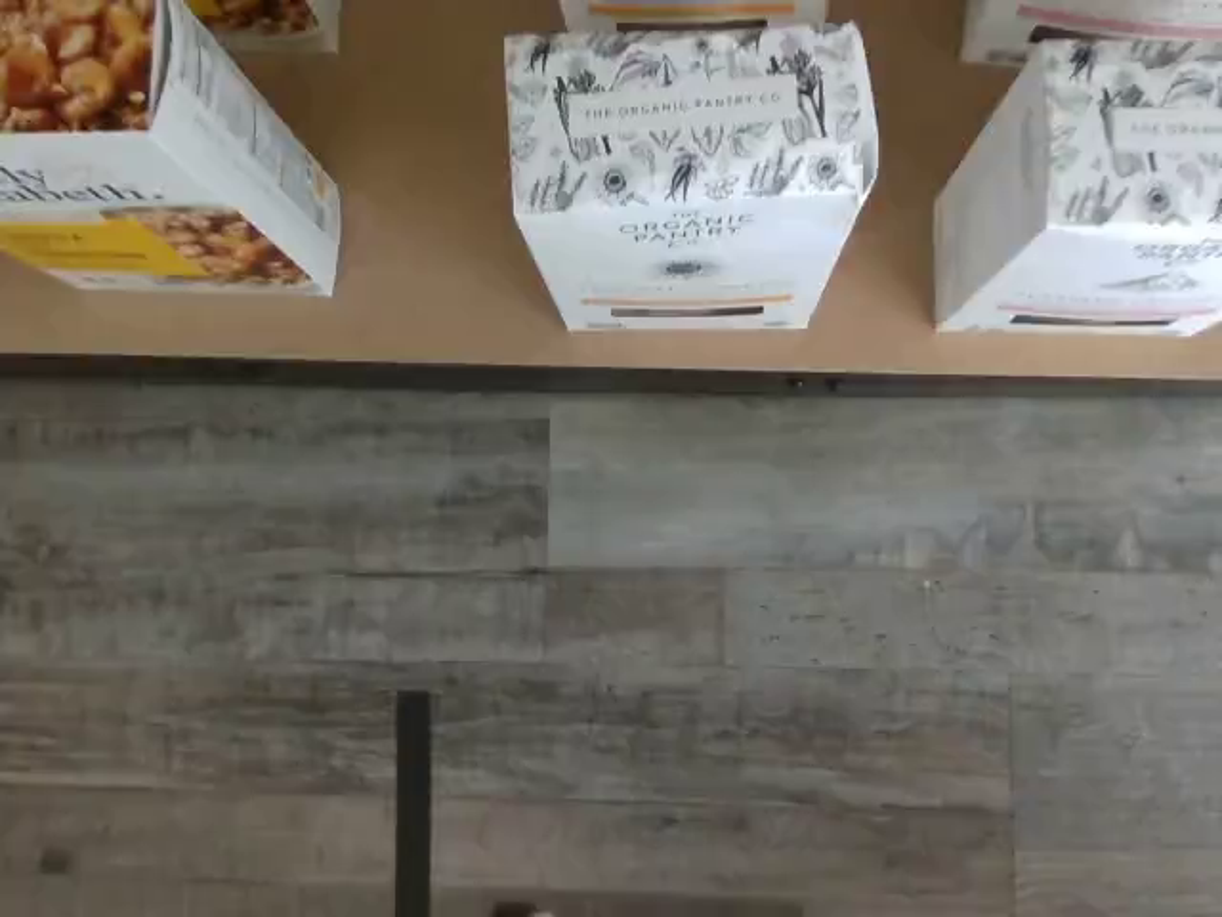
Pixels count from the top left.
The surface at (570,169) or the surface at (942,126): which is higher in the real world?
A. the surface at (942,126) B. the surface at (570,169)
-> B. the surface at (570,169)
